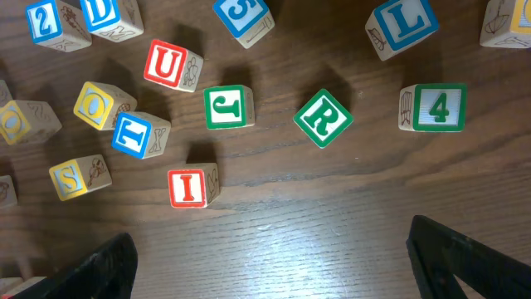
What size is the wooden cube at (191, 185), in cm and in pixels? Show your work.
Physical size ~ 4.0 cm
Edge pixels: (169, 188), (219, 183)
Apparent size = sqrt((219 - 169)**2 + (188 - 183)**2) = 50 px
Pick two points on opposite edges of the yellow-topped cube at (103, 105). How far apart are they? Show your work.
Physical size ~ 3.9 cm
Edge pixels: (91, 125), (116, 86)
Apparent size = sqrt((116 - 91)**2 + (125 - 86)**2) = 46 px
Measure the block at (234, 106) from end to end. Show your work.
Physical size ~ 3.5 cm
Edge pixels: (205, 109), (253, 105)
Apparent size = sqrt((253 - 205)**2 + (109 - 105)**2) = 48 px
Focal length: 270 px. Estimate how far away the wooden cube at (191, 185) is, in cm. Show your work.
Distance from the camera = focal length * physical size / apparent size = 270 * 4.0 / 50 = 21.6 cm
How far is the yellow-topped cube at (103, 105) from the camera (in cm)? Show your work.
Distance from the camera = focal length * physical size / apparent size = 270 * 3.9 / 46 = 22.9 cm
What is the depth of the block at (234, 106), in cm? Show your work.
Distance from the camera = focal length * physical size / apparent size = 270 * 3.5 / 48 = 19.7 cm
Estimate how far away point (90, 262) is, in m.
0.07
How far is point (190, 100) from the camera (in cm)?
22.9
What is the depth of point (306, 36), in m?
0.21
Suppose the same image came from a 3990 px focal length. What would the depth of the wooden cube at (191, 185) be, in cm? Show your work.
Distance from the camera = focal length * physical size / apparent size = 3990 * 4.0 / 50 = 319.2 cm
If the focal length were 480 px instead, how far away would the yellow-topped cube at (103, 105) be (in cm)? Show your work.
Distance from the camera = focal length * physical size / apparent size = 480 * 3.9 / 46 = 40.7 cm
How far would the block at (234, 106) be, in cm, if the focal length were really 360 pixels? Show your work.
Distance from the camera = focal length * physical size / apparent size = 360 * 3.5 / 48 = 26.2 cm
